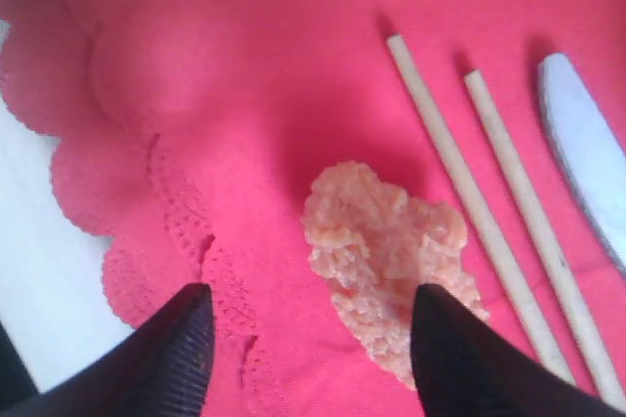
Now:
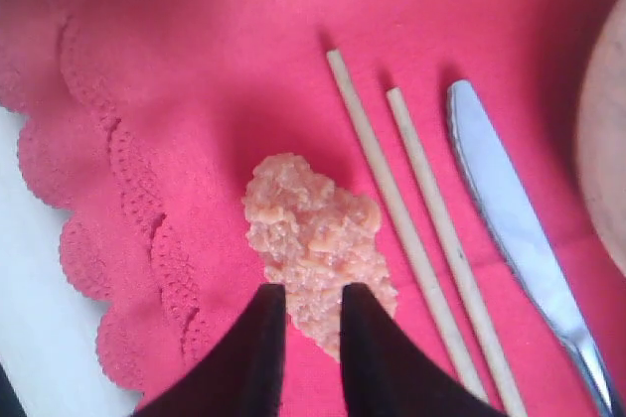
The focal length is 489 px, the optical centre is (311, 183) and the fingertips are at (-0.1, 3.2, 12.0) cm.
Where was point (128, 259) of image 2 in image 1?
[177, 286]
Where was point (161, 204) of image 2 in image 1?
[209, 224]
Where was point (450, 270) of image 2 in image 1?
[548, 281]
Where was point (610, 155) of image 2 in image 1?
out of view
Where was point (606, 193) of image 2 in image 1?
out of view
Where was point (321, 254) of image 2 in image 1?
[399, 282]
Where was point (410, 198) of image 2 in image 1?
[497, 200]
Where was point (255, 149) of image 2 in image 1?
[311, 158]
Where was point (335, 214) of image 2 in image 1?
[412, 233]
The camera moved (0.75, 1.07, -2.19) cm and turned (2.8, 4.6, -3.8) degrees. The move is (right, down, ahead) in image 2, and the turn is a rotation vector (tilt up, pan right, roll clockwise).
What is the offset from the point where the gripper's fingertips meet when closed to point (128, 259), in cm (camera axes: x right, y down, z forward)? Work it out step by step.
Match in image 1: (177, 286)
Lens distortion: small
Corrected for the turn = (177, 286) rotated by (-2.8, -4.6, 3.8) degrees = (124, 303)
Disparity in y = 303 - 259 = 44 px
Pixels from centre = 303 - 183 = 120 px
Depth = (focal length · move down - pixels from centre · move ahead) / disparity = (489 · 1.07 - 120 · (-2.19)) / 44 = (523.23 - (-262.8)) / 44 = 786.03 / 44 = 17.9 cm
Right of the camera = (x - centre x) · depth / focal length = (128 - 311) · 17.9 / 489 = -6.7 cm
Down from the camera = (y - centre y) · depth / focal length = (259 - 183) · 17.9 / 489 = 2.8 cm
Offset = (right, down, depth) - fingertips = (-6.7, 2.8, 17.9) - (-0.1, 3.2, 12.0) = (-6.6, -0.4, 5.9) cm
Between the fingers? no
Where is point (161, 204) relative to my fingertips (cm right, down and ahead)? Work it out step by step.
Match in image 1: (209, 224)
Lens distortion: small
Corrected for the turn = (209, 224) rotated by (-2.8, -4.6, 3.8) degrees = (163, 241)
Disparity in y = 241 - 204 = 37 px
Pixels from centre = 241 - 183 = 58 px
Depth = (focal length · move down - pixels from centre · move ahead) / disparity = (489 · 1.07 - 58 · (-2.19)) / 37 = (523.23 - (-127.02)) / 37 = 650.25 / 37 = 17.6 cm
Right of the camera = (x - centre x) · depth / focal length = (161 - 311) · 17.6 / 489 = -5.4 cm
Down from the camera = (y - centre y) · depth / focal length = (204 - 183) · 17.6 / 489 = 0.8 cm
Offset = (right, down, depth) - fingertips = (-5.4, 0.8, 17.6) - (-0.1, 3.2, 12.0) = (-5.3, -2.4, 5.6) cm
Between the fingers? no
